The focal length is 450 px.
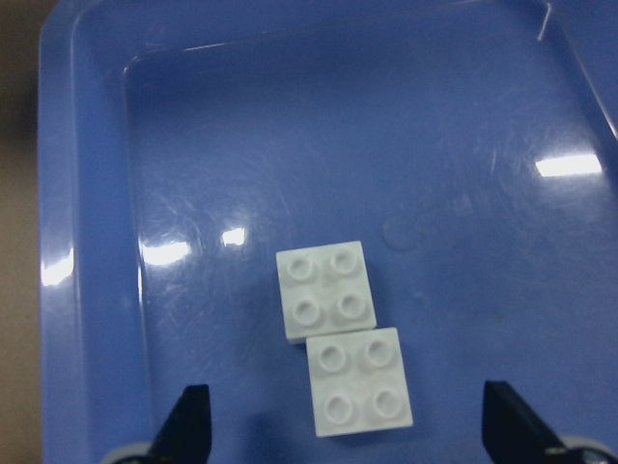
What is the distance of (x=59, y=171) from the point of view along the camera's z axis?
0.554 ft

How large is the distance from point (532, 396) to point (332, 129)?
13.8cm

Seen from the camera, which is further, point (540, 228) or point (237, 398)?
point (540, 228)

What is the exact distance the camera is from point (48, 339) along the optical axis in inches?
5.82

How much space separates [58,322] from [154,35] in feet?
0.466

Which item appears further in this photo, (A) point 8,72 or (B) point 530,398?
(A) point 8,72

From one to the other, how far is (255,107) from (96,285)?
106 millimetres

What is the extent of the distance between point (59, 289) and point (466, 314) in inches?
5.94

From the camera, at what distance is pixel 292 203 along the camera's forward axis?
0.642 feet

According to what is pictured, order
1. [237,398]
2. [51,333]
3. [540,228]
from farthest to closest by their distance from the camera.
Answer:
1. [540,228]
2. [237,398]
3. [51,333]

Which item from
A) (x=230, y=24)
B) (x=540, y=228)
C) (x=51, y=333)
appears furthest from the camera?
(x=230, y=24)

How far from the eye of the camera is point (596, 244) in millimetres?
188

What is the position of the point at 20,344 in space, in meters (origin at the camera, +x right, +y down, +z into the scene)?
(-0.115, 0.044, 0.177)

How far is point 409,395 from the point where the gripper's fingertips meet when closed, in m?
0.027

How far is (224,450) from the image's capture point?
0.536ft

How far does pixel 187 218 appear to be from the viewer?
19.4 cm

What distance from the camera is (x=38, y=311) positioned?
181 mm

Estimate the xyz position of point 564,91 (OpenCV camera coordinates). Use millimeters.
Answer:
(121, -67, 213)

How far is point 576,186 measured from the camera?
19.7cm

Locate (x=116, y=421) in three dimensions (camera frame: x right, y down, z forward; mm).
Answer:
(-66, 65, 152)

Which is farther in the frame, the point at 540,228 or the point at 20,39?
the point at 20,39

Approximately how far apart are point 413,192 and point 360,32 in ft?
0.296

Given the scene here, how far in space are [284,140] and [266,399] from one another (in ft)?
0.365

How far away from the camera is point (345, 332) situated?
160 mm

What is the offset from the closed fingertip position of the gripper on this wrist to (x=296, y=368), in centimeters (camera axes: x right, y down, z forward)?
(-1.7, -0.5, 1.3)

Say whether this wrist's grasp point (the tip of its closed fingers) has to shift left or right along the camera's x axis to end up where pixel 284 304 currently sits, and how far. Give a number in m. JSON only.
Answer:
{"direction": "left", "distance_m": 0.021}

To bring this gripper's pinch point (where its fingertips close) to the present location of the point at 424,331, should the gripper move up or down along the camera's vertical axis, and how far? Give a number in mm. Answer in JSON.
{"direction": "up", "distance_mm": 19}
